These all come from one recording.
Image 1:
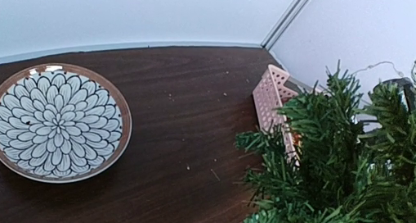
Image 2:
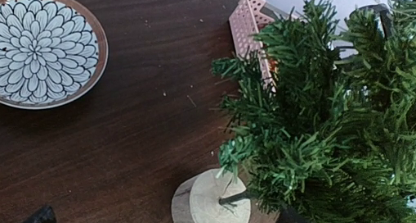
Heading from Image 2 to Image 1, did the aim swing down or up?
Up
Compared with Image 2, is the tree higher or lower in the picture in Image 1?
Lower
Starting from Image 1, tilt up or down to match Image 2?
Down
